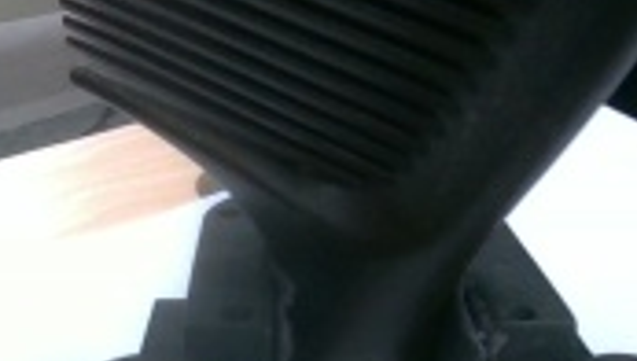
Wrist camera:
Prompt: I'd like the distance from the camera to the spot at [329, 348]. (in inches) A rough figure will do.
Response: 4 in

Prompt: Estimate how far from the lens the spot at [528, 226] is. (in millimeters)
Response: 392 mm

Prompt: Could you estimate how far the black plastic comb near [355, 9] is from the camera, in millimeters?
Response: 66 mm

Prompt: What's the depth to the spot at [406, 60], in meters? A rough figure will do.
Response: 0.07 m

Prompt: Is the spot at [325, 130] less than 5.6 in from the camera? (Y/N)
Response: Y

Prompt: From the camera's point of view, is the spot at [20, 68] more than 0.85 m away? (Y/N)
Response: Y

